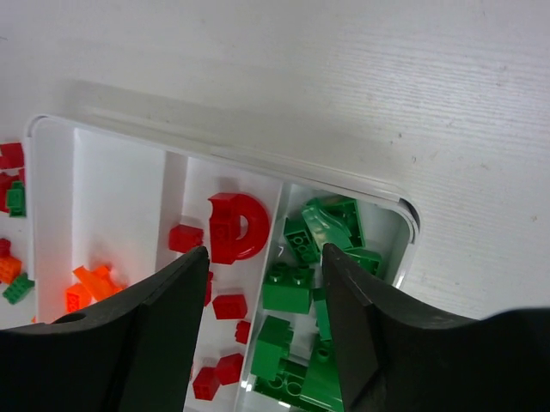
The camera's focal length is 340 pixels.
Question: After turning the picture upside down, would the small red lego @ 229,365 end up nearer the bottom edge than the small green lego @ 20,287?
Answer: no

Question: If the image were rotated 180 degrees, which side of the small green lego @ 20,287 would the small red lego @ 229,365 be on, right or left?
Answer: left

Question: If the small red lego @ 229,365's image x-coordinate (increasing rightward) were mistakenly reported using the small green lego @ 20,287's, would the value be too small or too large?
Answer: too small

